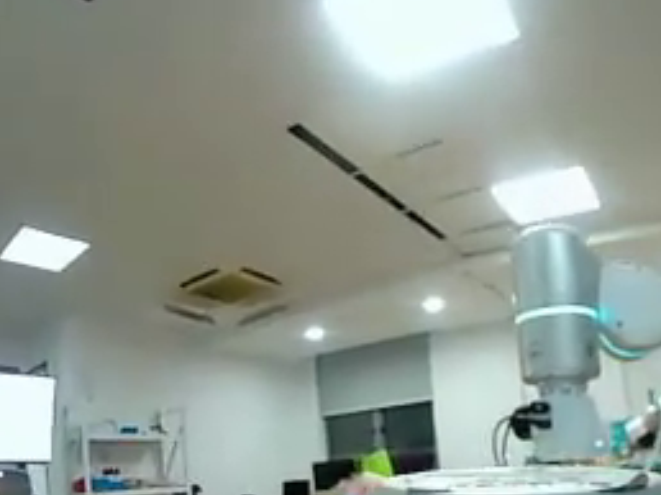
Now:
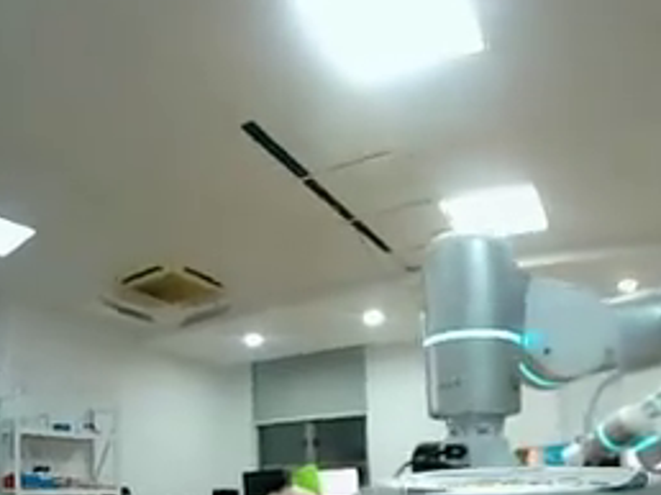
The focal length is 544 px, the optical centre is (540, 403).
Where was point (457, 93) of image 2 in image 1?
[497, 82]
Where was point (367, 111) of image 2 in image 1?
[411, 105]
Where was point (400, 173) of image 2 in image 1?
[449, 162]
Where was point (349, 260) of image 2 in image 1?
[405, 250]
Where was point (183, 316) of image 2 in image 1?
[243, 315]
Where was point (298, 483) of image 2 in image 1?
[369, 469]
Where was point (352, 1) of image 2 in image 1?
[384, 2]
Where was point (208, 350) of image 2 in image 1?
[271, 346]
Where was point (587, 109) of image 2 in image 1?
[628, 87]
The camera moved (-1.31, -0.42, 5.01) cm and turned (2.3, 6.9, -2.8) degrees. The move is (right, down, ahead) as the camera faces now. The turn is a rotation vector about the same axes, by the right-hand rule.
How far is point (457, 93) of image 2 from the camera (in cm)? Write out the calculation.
Match in image 1: (497, 82)
Lens distortion: too large to triangulate
Estimated depth: about 210.7 cm
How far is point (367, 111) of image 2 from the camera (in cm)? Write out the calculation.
Match in image 1: (411, 105)
Lens distortion: too large to triangulate
Estimated depth: about 213.0 cm
